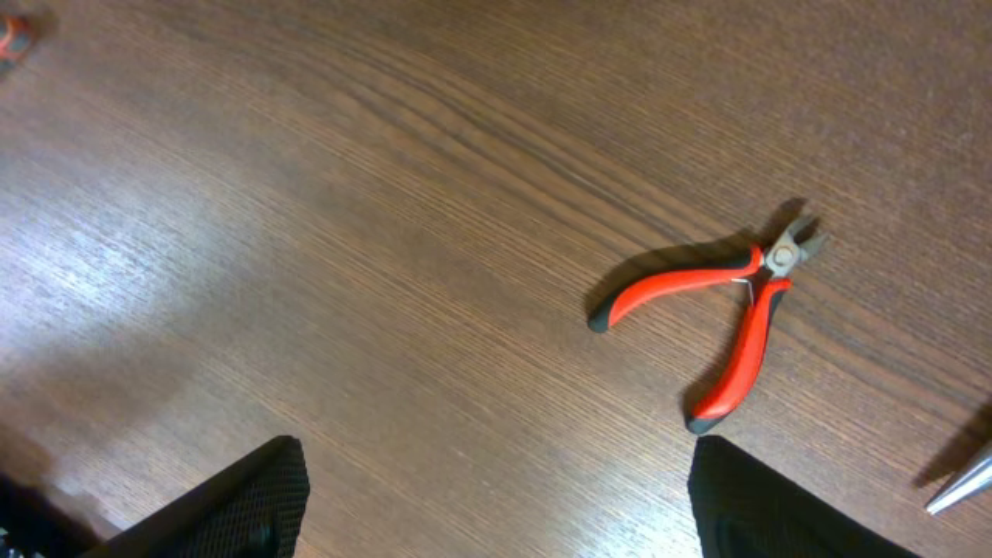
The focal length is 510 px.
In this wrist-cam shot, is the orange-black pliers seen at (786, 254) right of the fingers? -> yes
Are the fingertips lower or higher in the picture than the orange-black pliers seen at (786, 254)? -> lower
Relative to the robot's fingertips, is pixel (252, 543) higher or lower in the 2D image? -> lower
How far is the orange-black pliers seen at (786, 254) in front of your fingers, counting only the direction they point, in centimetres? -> 14
